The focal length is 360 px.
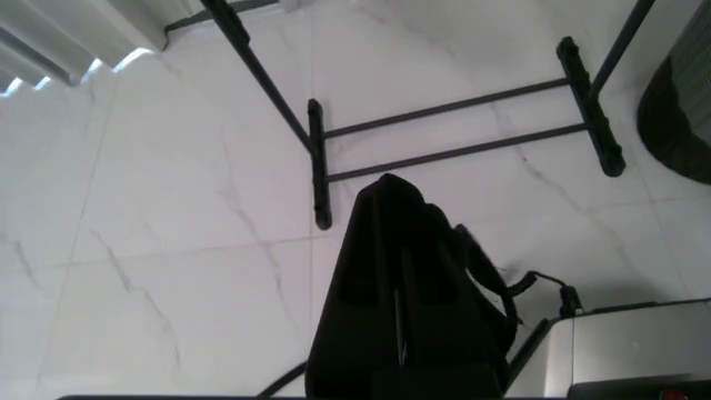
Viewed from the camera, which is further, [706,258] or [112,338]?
[112,338]

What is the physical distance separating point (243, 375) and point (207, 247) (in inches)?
14.04

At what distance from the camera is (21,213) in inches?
47.73

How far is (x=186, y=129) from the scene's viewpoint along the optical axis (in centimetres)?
118.3

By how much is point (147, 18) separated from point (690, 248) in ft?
5.581

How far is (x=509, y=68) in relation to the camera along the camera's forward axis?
3.227ft

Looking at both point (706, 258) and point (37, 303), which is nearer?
point (706, 258)

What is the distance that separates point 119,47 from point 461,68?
48.44 inches

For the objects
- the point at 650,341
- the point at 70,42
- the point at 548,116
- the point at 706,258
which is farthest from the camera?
the point at 70,42

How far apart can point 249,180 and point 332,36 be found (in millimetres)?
548

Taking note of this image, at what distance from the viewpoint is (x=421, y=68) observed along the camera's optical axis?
1.051m

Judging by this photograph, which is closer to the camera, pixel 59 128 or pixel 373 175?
pixel 373 175

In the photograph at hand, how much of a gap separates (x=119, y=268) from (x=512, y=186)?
3.646 feet

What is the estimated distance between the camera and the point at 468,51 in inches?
40.65

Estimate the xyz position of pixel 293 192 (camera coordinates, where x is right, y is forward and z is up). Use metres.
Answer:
(-0.161, 1.010, 0.025)

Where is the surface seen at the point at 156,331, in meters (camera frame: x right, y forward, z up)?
(-0.521, 0.957, -0.347)

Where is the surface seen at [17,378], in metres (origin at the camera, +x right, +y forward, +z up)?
(-0.931, 1.003, -0.492)

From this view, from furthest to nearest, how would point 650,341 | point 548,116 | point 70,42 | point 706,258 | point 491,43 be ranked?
point 70,42 → point 491,43 → point 548,116 → point 706,258 → point 650,341

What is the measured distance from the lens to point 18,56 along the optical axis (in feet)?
4.139

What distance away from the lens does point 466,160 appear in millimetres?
921

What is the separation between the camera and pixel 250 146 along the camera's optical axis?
110.0 centimetres

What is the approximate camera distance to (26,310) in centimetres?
107.5

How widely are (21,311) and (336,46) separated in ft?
4.126
